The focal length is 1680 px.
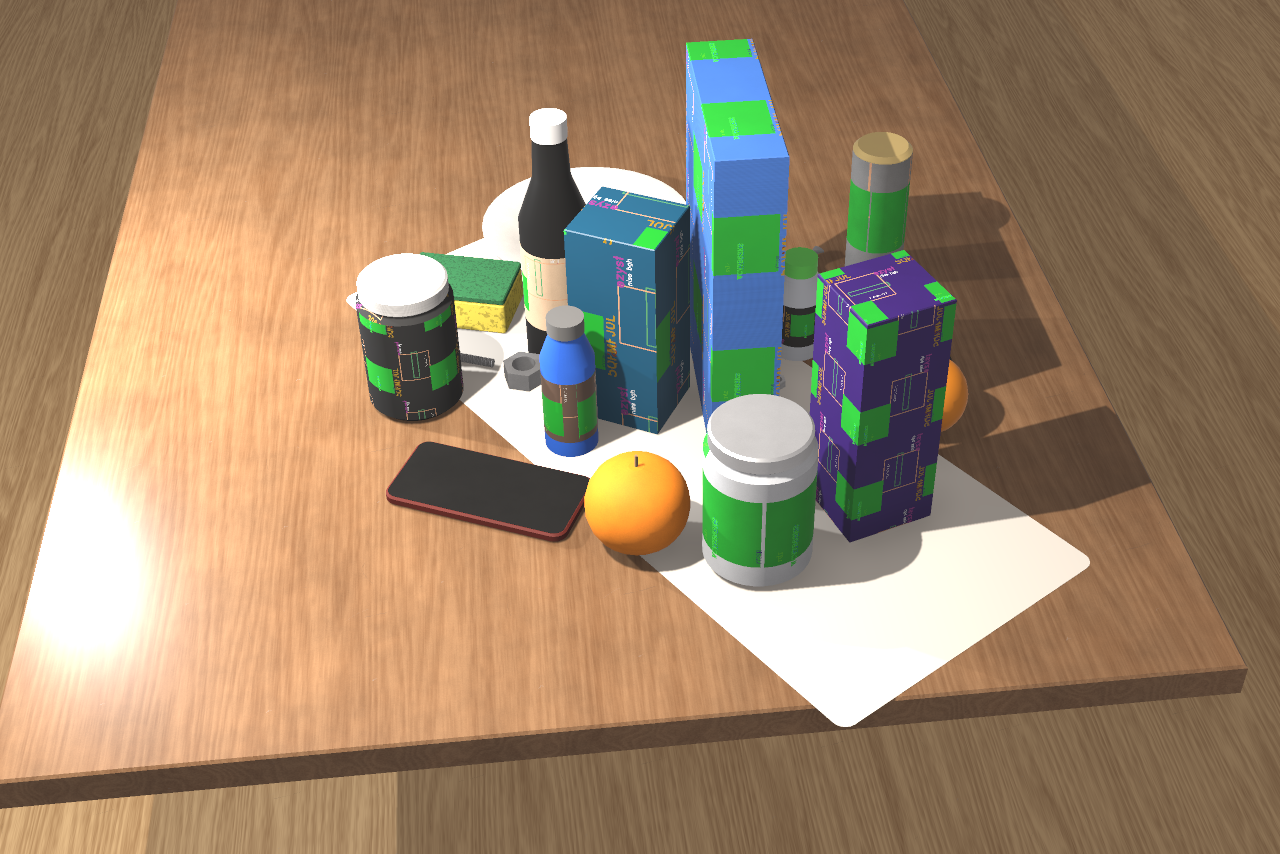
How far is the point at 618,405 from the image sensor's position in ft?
4.569

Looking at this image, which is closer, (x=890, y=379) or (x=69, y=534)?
(x=890, y=379)

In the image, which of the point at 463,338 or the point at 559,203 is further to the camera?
the point at 463,338

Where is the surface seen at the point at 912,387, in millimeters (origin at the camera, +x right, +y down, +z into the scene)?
(197, -29, 1215)

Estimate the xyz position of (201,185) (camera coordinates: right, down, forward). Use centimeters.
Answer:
(-44.9, -24.7, 171.8)

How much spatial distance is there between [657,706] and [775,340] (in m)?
0.306

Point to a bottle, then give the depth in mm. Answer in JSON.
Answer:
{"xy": [799, 304], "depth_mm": 1431}

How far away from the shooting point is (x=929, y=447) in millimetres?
1262

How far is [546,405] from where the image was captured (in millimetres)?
1353

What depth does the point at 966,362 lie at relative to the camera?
1464mm

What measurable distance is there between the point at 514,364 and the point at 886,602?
15.93 inches

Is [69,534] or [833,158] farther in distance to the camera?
[833,158]

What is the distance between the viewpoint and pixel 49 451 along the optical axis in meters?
2.607

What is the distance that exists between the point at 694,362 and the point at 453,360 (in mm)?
211

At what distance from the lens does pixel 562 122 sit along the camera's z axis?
1.336 metres

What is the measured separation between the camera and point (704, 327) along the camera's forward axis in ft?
4.417

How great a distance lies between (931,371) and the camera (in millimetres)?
1214

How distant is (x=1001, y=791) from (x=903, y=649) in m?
0.945
